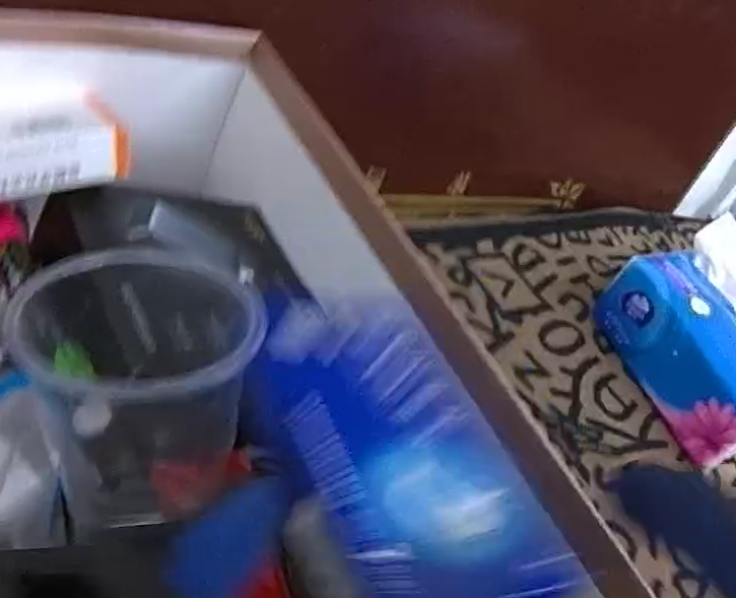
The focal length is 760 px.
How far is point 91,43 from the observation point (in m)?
0.292

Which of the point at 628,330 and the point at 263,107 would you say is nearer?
the point at 263,107

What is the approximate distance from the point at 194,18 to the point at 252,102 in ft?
0.156

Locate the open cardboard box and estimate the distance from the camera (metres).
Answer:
[343, 180], 0.291 metres

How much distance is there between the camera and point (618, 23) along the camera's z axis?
18.29 inches

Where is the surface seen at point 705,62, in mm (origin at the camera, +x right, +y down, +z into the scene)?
(267, -193, 548)

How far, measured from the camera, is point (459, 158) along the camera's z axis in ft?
1.621

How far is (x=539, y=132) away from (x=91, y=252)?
35.3 cm

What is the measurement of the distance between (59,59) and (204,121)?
0.083 metres

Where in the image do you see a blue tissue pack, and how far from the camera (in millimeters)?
[709, 362], 421 millimeters

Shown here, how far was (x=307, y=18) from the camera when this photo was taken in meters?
0.351

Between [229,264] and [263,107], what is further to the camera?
[263,107]

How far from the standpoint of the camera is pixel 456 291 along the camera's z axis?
0.457m

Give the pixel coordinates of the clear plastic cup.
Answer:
(140, 342)

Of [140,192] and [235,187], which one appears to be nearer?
[140,192]

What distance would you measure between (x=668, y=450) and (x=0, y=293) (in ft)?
1.248

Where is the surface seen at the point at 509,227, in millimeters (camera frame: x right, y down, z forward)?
(99, -50, 528)

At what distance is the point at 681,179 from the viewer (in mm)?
680

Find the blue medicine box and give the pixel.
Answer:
(394, 454)

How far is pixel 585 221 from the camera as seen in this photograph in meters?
0.585

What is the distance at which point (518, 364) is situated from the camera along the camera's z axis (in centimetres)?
43.3
